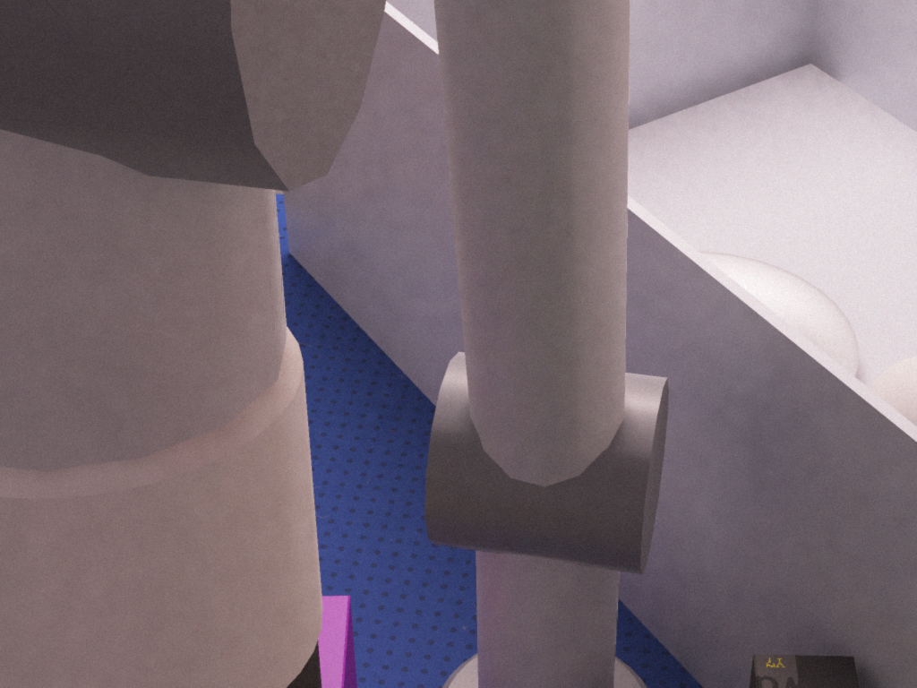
In this photo, of the spot at pixel <895, 293> and the spot at pixel <86, 486>, the more distant one is the spot at pixel <895, 293>.
Along the camera's viewing axis, the spot at pixel <756, 48> is 1231 mm out.
The scene depth at the spot at pixel <732, 451> is 754 mm.
